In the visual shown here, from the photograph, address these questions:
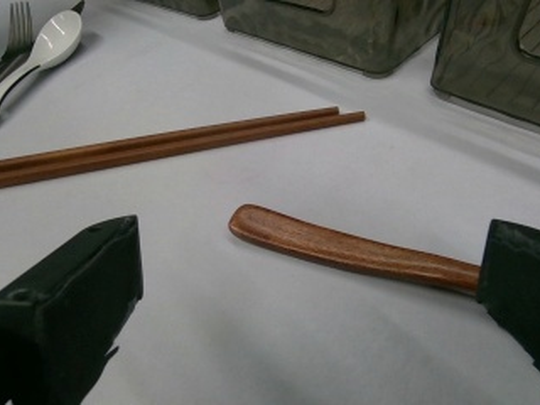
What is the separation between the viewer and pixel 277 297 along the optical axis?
5.33 inches

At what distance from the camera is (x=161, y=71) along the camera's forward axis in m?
0.264

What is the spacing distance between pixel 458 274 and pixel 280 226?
0.066 metres

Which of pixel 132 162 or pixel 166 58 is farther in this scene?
pixel 166 58

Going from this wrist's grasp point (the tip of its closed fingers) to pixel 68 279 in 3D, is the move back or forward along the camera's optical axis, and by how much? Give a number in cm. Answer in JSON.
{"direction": "back", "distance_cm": 5.2}

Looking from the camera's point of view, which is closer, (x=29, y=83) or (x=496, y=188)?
(x=496, y=188)

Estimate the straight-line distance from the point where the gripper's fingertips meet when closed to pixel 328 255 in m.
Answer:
0.032

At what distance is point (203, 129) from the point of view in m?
0.202

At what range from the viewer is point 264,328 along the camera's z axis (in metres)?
0.129

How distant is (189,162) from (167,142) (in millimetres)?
21

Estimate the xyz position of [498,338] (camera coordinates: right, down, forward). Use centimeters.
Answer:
(7.2, 4.3, 11.4)

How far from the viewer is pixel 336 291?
13.3cm

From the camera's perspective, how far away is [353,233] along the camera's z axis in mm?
148

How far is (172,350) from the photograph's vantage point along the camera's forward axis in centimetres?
12.9

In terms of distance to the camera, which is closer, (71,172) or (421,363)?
(421,363)

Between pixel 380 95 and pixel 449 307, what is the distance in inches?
4.91

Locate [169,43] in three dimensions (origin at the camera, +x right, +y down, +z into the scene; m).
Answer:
(-0.080, -0.127, 0.292)

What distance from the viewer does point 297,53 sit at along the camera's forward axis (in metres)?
0.248

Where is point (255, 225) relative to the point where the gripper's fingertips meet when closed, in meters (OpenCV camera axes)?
(-0.015, 0.003, 0.039)

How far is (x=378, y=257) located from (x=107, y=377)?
104 millimetres

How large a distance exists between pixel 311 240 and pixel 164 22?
0.270 m

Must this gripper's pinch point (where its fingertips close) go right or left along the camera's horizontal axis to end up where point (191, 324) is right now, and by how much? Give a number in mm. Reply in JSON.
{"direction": "left", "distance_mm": 38}

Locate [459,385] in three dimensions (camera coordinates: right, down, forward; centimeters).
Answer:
(5.6, 5.4, 10.7)

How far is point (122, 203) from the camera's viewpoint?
0.597ft

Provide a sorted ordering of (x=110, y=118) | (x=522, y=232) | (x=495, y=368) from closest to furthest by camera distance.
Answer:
(x=522, y=232), (x=495, y=368), (x=110, y=118)

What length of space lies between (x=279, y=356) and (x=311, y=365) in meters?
0.011

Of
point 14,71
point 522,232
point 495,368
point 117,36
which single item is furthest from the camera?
point 117,36
